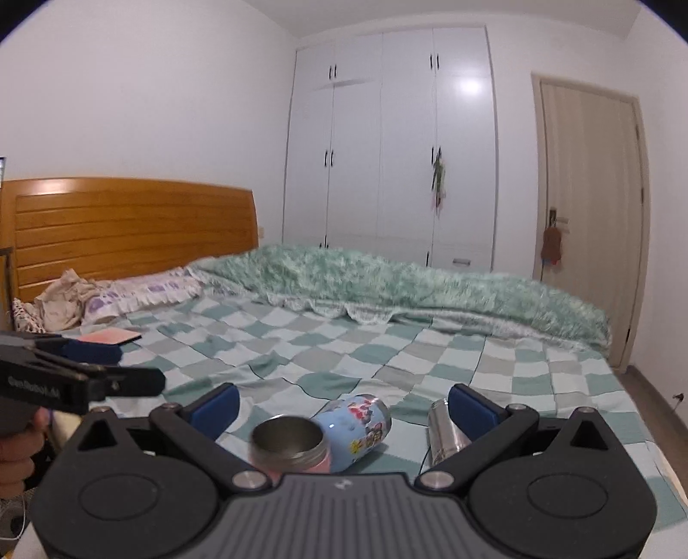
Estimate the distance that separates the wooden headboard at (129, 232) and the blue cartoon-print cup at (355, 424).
Roughly 157 cm
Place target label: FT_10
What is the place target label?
FT_10
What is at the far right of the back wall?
It is a light wooden door.
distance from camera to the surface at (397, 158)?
Roughly 215 cm
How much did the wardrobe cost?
I can't tell the wardrobe's price from a photo.
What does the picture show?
A black gripper is in front of a bed with checked bedding and a few cups on it, in a white-walled bedroom.
